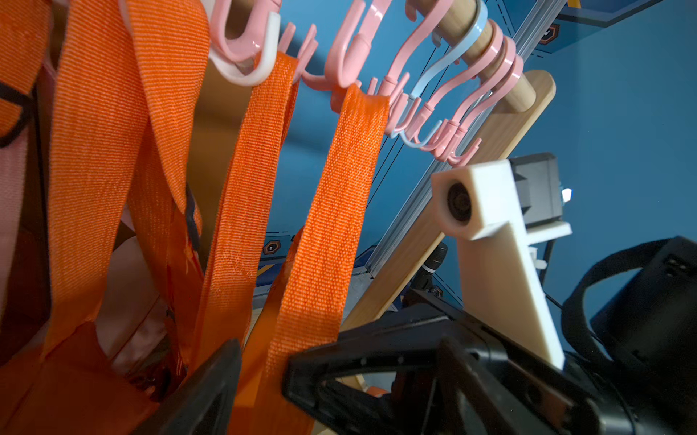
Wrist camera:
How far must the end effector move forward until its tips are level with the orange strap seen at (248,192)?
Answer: 66 mm in the pointing direction.
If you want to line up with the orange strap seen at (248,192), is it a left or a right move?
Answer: Should be left.
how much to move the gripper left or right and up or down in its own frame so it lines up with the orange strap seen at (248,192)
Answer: It's 53 mm to the left and 36 mm up.
